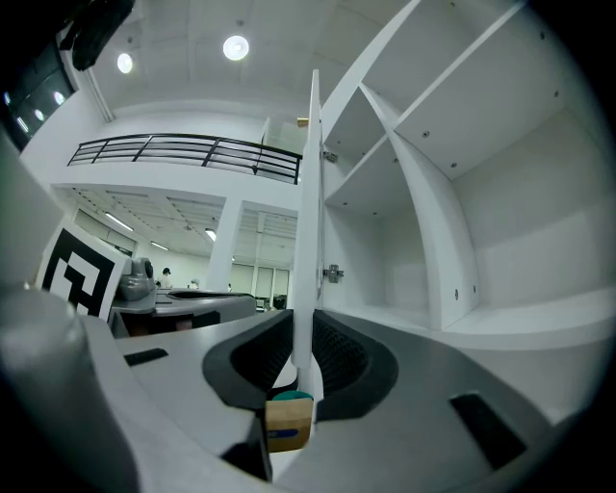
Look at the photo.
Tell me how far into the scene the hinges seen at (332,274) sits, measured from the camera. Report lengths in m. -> Depth: 0.392 metres.
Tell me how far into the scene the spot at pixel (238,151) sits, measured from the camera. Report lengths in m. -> Depth: 2.122 metres.
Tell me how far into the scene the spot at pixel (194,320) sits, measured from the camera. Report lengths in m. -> Depth: 0.087 metres.
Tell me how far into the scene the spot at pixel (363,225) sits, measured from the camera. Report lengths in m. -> Depth: 0.477 metres.
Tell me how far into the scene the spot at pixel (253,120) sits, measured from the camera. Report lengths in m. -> Depth: 2.587 metres.
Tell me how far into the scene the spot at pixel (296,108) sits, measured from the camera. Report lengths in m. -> Depth: 2.491 metres.
